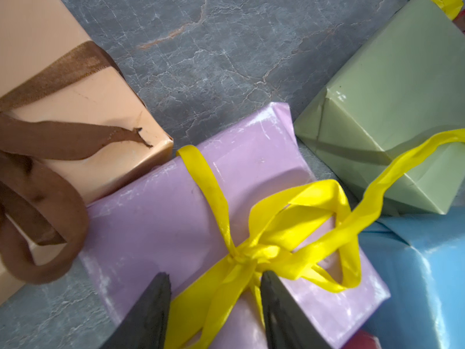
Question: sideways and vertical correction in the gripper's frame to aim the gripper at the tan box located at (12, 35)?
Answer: 116 mm left and 103 mm up

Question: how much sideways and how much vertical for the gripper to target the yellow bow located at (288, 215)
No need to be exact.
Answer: 42 mm right and 19 mm up

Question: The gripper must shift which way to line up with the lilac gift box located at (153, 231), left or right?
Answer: left

